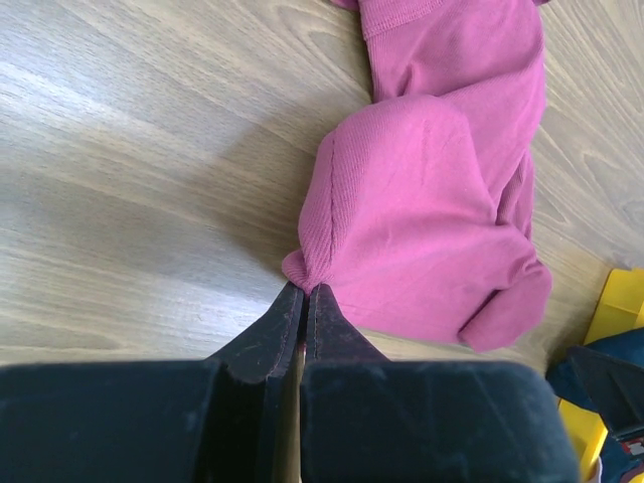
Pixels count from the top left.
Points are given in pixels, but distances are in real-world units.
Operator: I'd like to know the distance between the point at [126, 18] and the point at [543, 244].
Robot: 425 mm
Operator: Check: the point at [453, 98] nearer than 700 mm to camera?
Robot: yes
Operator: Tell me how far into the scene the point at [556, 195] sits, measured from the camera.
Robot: 418 mm
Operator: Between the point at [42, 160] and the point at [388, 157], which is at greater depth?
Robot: the point at [388, 157]
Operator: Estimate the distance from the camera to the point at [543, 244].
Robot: 426 mm
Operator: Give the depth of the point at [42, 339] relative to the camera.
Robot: 202 mm
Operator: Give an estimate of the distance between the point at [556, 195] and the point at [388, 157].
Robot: 283 mm
